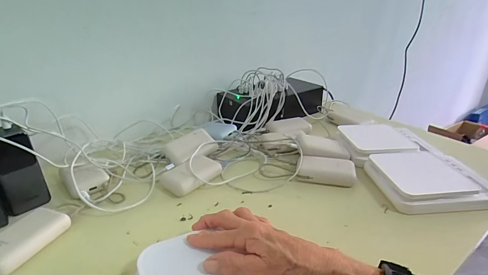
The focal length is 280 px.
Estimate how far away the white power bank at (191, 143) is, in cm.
57.7
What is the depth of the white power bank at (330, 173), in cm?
52.2
